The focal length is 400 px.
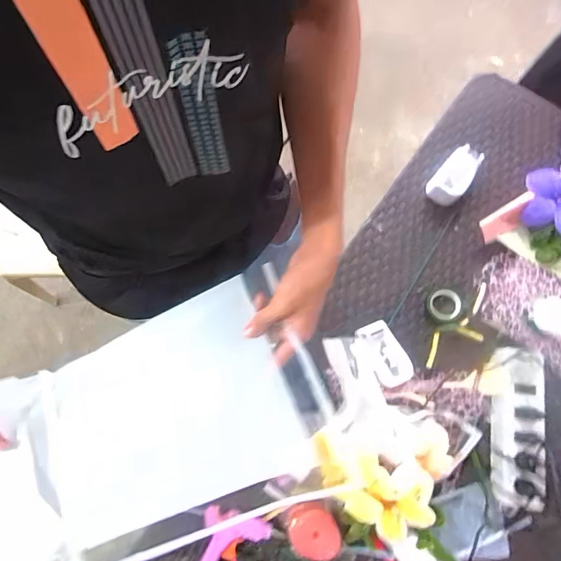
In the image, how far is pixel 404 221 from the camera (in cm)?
75.0

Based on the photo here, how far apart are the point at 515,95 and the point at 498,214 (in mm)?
296

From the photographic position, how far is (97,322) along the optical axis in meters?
1.33

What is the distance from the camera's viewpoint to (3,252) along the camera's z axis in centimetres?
103.2

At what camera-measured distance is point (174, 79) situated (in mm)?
243

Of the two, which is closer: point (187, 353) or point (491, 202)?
point (187, 353)

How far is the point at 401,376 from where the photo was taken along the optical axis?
672 mm

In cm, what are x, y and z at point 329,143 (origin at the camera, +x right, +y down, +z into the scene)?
(4.8, -13.9, 41.8)

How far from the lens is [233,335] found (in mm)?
658

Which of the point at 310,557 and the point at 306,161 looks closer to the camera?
the point at 306,161

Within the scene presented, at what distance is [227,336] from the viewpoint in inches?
25.85

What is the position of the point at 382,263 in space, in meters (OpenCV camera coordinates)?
(0.179, -0.028, 0.730)

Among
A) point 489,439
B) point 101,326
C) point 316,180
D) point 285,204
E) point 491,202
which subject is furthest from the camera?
point 101,326

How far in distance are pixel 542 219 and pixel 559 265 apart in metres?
0.09

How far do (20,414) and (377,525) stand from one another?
54.1 cm

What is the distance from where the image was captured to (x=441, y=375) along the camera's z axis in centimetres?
66.1

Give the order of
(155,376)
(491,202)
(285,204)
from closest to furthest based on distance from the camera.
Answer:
(285,204)
(155,376)
(491,202)

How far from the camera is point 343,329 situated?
2.341 feet

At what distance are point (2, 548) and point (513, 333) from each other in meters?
0.82

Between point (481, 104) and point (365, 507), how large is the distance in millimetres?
769

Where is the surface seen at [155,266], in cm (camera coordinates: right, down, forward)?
(-12.8, -1.4, 39.1)

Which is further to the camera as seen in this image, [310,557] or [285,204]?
[310,557]

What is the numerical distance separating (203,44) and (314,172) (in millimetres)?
224
